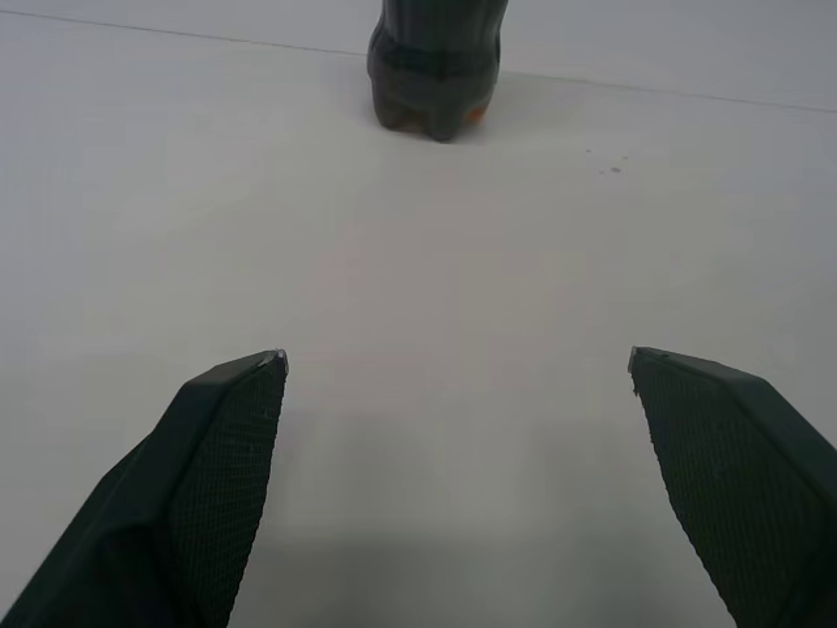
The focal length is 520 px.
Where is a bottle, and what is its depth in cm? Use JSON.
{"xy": [434, 49], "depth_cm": 20.9}
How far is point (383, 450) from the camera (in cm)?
12.5
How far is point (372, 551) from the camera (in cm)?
10.4
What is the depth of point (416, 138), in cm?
25.0
